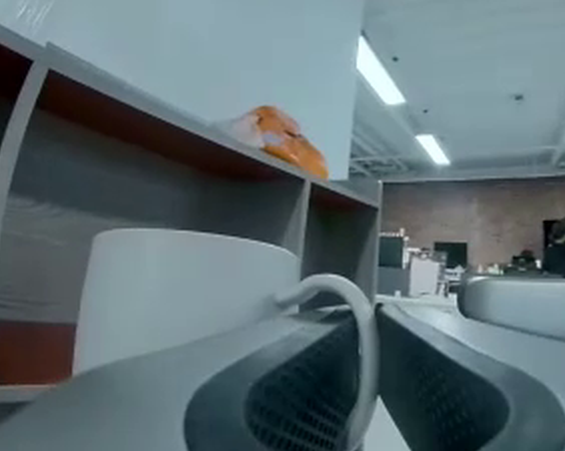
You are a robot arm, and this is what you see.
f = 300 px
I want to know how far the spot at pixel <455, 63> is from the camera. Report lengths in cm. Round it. 229
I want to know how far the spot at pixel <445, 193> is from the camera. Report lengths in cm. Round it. 473
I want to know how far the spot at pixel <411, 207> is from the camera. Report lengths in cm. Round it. 502
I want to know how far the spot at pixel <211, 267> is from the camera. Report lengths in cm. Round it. 11
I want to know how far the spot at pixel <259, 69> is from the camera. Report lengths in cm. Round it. 50
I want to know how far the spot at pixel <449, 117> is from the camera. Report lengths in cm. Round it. 341
